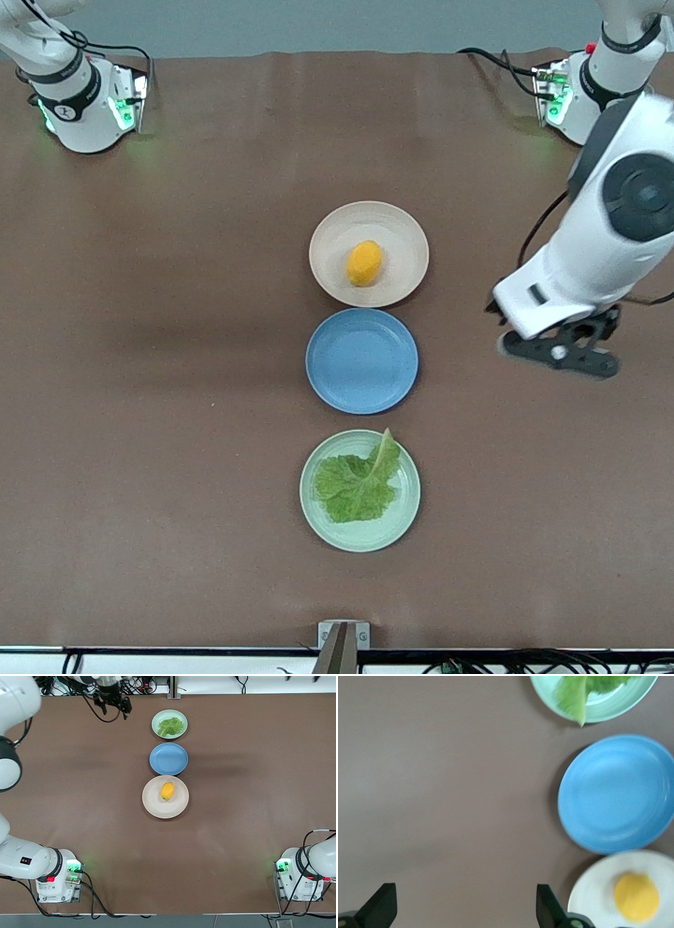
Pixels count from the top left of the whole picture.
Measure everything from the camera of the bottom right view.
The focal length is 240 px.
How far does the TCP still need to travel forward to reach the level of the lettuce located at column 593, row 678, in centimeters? about 21.6 centimeters
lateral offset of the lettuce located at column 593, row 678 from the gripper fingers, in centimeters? right by 18.1 centimeters
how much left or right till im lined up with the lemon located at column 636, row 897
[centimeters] right by 27.8 centimeters
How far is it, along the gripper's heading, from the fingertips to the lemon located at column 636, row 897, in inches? about 9.2 inches
